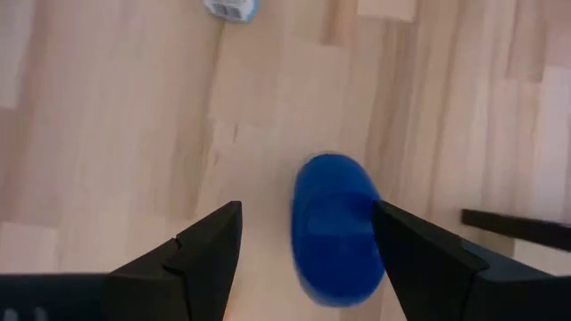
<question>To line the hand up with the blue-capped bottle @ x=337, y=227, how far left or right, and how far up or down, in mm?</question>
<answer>12 mm to the right / 11 mm down</answer>
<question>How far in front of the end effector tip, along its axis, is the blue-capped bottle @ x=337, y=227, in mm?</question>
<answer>around 6 mm</answer>
